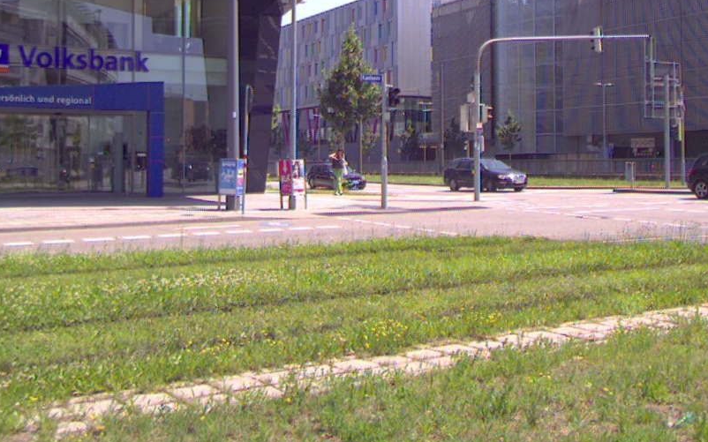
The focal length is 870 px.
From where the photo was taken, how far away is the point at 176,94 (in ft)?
125

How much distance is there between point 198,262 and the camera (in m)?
11.2

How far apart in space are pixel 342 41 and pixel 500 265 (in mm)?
27141

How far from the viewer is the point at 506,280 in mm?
9575

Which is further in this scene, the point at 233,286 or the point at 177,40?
the point at 177,40

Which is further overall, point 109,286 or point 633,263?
point 633,263

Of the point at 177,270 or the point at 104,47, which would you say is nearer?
the point at 177,270

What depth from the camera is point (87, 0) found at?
31.5 meters

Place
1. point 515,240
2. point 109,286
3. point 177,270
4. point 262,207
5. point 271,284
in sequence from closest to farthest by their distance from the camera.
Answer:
point 109,286 < point 271,284 < point 177,270 < point 515,240 < point 262,207

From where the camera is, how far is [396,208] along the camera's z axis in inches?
846

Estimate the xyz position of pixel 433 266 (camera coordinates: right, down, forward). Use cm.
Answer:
(93, 51, 1026)

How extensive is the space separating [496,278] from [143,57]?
84.0 ft

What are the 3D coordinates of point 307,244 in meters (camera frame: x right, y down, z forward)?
(-0.72, 0.33, 13.26)

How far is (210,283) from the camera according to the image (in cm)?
885

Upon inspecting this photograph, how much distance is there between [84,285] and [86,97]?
21641mm

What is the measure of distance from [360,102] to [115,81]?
35.6ft

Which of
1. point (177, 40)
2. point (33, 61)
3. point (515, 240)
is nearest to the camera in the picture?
point (515, 240)

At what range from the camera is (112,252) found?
11801 millimetres

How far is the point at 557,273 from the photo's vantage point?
9.86m

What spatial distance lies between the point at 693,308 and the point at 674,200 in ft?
59.3

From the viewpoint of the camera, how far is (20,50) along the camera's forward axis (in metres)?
30.1

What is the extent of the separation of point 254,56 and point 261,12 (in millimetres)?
1578

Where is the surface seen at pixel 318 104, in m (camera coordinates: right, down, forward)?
(-1.54, -4.71, 36.28)
